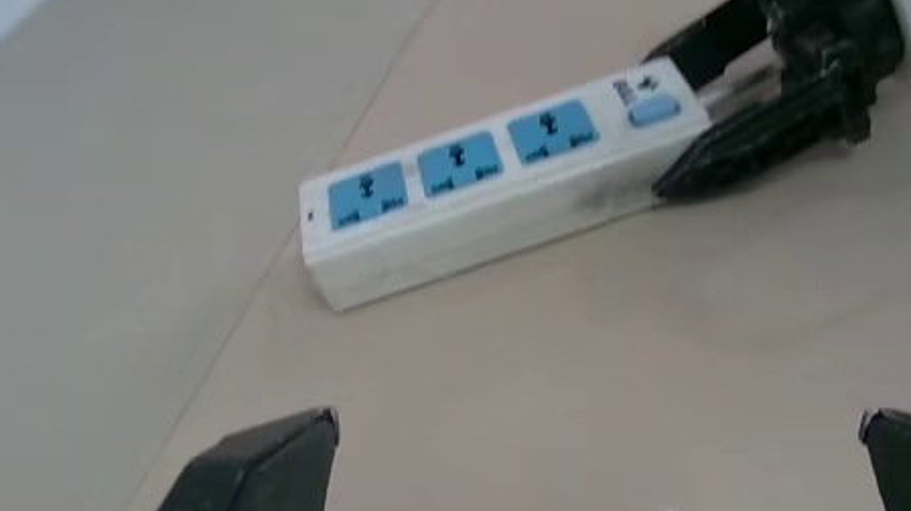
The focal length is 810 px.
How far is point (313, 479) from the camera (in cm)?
9.3
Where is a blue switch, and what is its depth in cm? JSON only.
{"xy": [654, 110], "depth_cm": 32.2}
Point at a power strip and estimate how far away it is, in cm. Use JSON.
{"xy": [546, 171], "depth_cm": 32.3}
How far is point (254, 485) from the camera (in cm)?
7.4
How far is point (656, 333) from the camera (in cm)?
29.4
